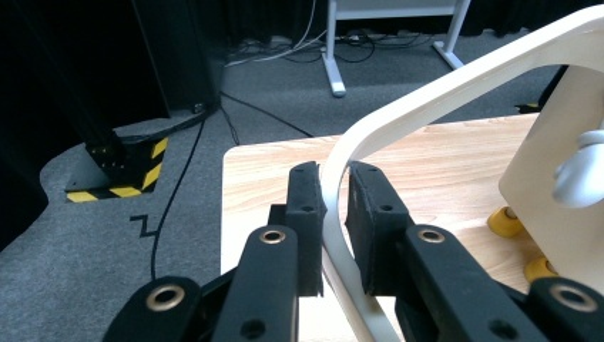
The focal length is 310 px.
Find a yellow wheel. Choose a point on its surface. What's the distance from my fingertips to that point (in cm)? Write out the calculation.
Where the fingertips would meet: at (329, 192), depth: about 11.4 cm
Yellow wheel: at (504, 224), depth: about 37.4 cm
Ahead = object depth - fingertip depth = 37.4 - 11.4 = 26.0 cm
Right of the fingertips: about 23.6 cm
Down from the fingertips: about 5.7 cm
Total distance = sqrt(ahead^2 + right^2 + down^2) = sqrt(26.0^2 + 23.6^2 + 5.7^2) = 35.6 cm
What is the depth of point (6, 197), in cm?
103.5
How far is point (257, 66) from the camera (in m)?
1.836
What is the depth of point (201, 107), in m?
1.506
